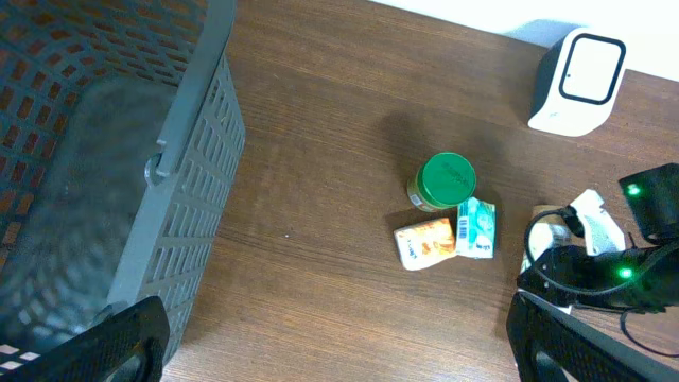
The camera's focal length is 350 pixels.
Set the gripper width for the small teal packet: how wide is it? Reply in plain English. 5.0 centimeters, roughly.
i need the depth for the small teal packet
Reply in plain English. About 45.0 centimeters from the camera.
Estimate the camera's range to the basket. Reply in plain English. Depth: 46.5 centimeters.
